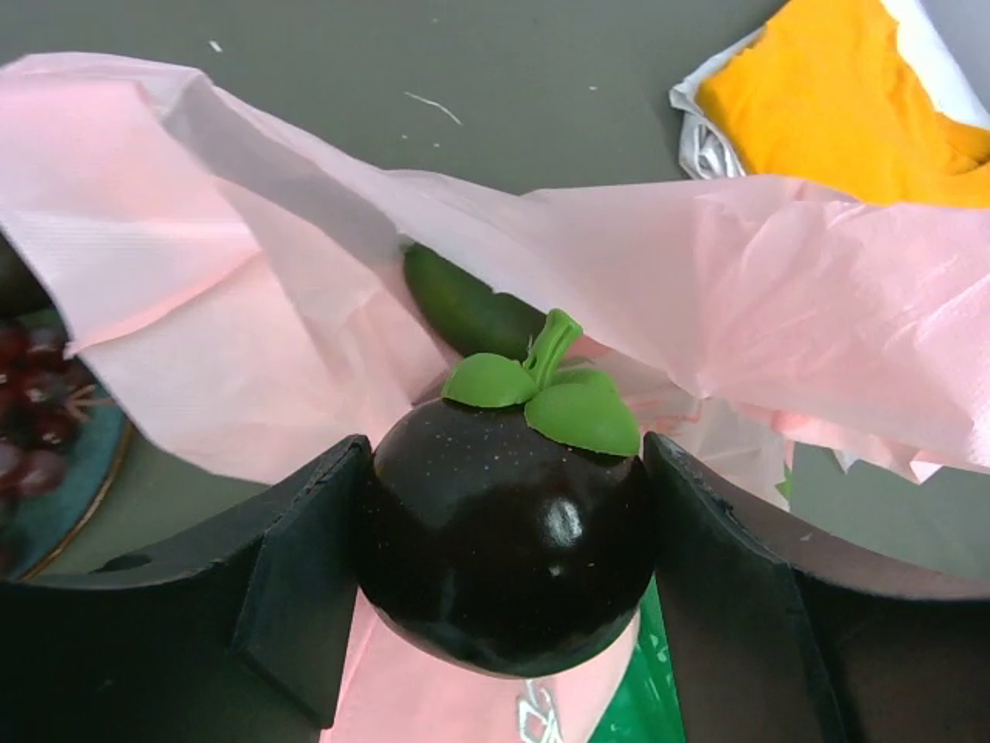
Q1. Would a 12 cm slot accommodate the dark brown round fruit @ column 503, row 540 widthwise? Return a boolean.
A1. true

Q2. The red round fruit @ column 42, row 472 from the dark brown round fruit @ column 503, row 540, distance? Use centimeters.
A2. The distance from the red round fruit @ column 42, row 472 to the dark brown round fruit @ column 503, row 540 is 25.5 cm.

